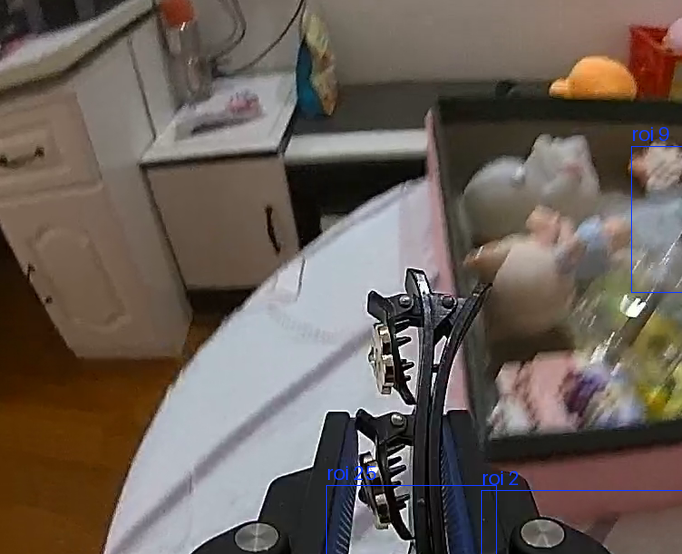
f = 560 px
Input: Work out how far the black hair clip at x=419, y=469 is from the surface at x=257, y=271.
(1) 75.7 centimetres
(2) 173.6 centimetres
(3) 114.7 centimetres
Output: (3) 114.7 centimetres
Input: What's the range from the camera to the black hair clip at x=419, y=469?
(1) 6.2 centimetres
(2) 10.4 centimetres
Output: (2) 10.4 centimetres
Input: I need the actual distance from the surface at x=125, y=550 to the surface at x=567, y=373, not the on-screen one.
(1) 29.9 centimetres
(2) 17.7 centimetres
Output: (2) 17.7 centimetres
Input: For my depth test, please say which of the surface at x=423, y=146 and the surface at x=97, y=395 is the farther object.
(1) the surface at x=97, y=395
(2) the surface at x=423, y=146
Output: (1) the surface at x=97, y=395
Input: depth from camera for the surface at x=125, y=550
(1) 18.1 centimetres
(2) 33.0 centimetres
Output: (1) 18.1 centimetres
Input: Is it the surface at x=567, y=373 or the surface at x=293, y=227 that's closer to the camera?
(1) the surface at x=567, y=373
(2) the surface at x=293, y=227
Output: (1) the surface at x=567, y=373
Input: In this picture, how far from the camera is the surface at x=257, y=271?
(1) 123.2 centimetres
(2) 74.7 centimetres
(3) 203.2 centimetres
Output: (1) 123.2 centimetres
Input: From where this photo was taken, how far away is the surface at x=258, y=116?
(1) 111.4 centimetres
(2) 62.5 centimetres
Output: (1) 111.4 centimetres
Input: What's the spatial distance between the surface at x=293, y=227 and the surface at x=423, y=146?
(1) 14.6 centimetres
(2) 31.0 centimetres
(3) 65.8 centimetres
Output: (2) 31.0 centimetres
